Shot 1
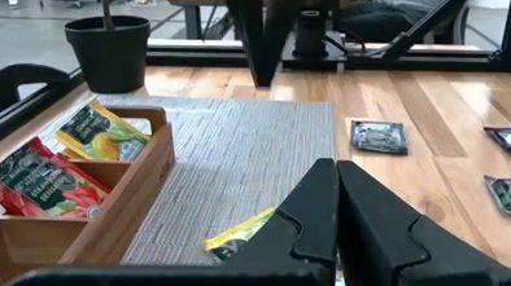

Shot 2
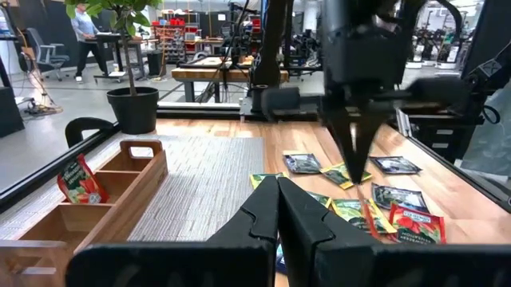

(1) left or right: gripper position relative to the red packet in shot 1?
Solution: right
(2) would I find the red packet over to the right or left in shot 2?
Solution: right
